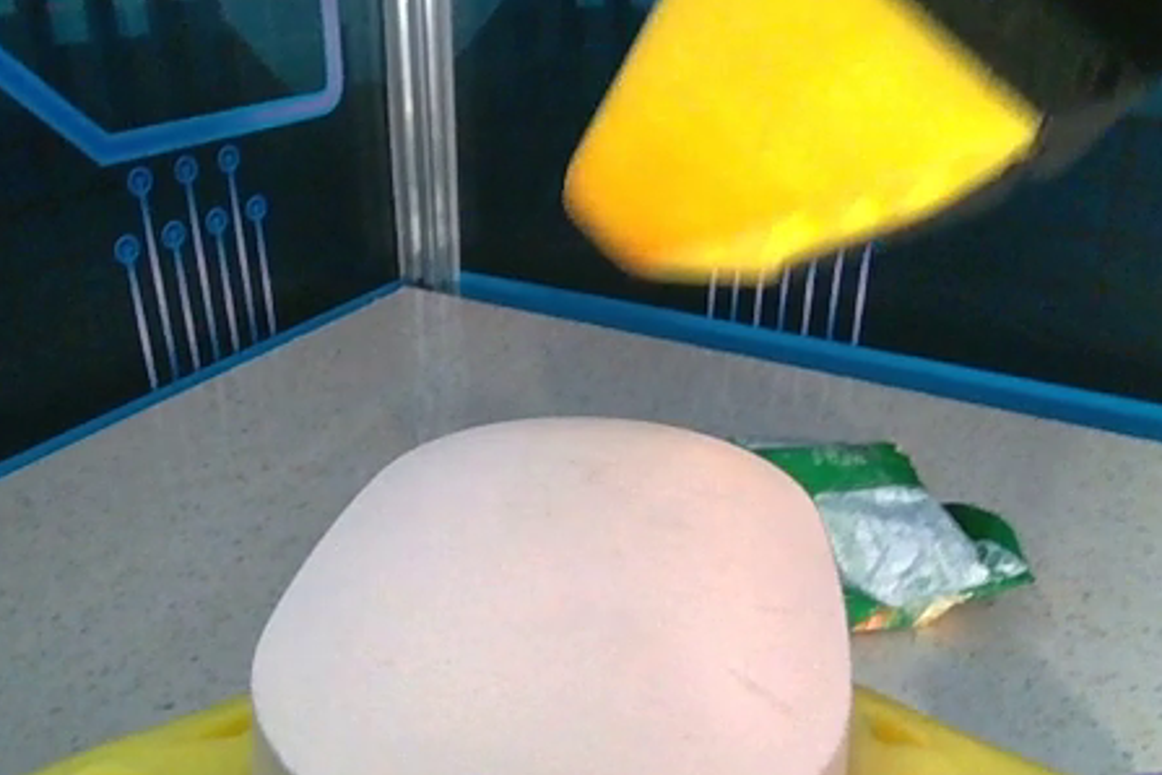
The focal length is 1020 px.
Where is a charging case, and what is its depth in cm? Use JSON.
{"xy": [557, 664], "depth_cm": 6.0}
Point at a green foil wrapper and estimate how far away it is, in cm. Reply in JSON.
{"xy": [895, 537], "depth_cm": 43.3}
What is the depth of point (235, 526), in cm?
49.7
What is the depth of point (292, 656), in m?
0.061
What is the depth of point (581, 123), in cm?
77.4
